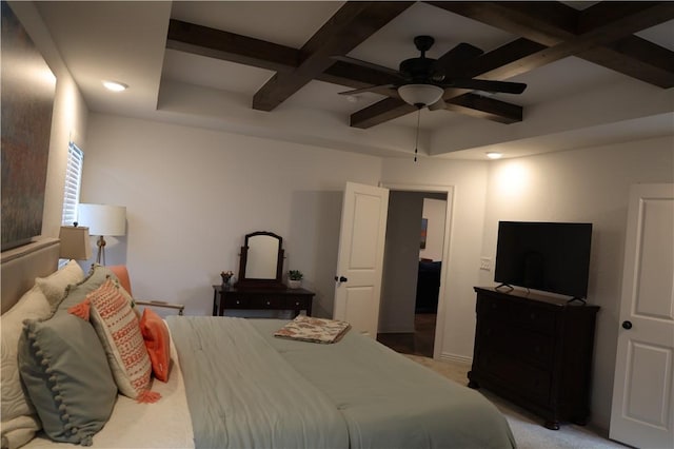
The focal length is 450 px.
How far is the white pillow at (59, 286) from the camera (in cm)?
210.3
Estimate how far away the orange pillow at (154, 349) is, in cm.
212.5
